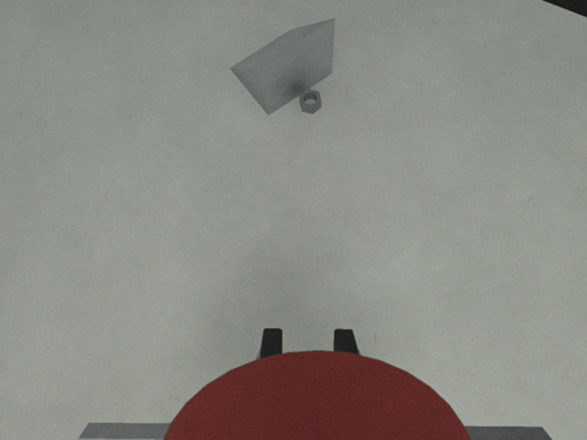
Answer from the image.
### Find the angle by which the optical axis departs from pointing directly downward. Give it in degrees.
17

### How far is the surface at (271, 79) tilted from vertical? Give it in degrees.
0

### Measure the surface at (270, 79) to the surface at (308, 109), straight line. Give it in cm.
4

